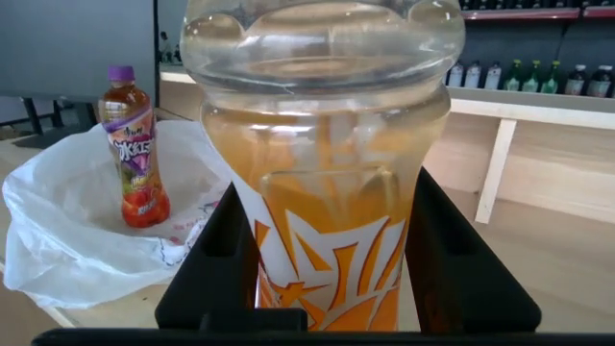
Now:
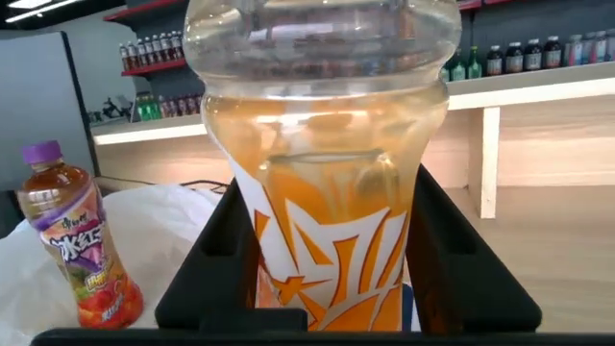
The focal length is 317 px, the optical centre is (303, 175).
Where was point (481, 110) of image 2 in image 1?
[499, 120]
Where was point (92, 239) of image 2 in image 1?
[142, 149]
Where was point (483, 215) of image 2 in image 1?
[478, 219]
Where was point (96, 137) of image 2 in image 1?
[162, 73]
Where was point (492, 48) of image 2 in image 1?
[577, 67]
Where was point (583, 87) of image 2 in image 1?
[603, 120]
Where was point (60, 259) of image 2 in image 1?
[117, 159]
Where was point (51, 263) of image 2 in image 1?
[110, 161]
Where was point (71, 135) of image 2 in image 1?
[144, 64]
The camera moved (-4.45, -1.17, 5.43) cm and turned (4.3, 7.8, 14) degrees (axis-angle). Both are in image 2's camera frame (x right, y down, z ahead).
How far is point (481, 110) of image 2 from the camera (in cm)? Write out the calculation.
Match in image 1: (499, 120)
Lens distortion: small
Without the rotation = (499, 120) rotated by (-4.3, -7.8, -14) degrees = (427, 110)
Parallax in x = 427 - 481 = -54 px
Pixels from centre = 427 - 303 = 124 px
Depth = (focal length * move right - pixels from centre * move ahead) / parallax = (317 * (-4.45) - 124 * 5.43) / (-54) = (-1410.65 - 673.32) / (-54) = -2083.97 / (-54) = 38.6 cm
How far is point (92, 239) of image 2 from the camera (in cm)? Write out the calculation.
Match in image 1: (142, 149)
Lens distortion: small
Without the rotation = (142, 149) rotated by (-4.3, -7.8, -14) degrees = (85, 220)
Parallax in y = 220 - 239 = -19 px
Pixels from centre = 220 - 175 = 45 px
Depth = (focal length * move down - pixels from centre * move ahead) / parallax = (317 * (-1.17) - 45 * 5.43) / (-19) = (-370.89 - 244.35) / (-19) = -615.24 / (-19) = 32.4 cm
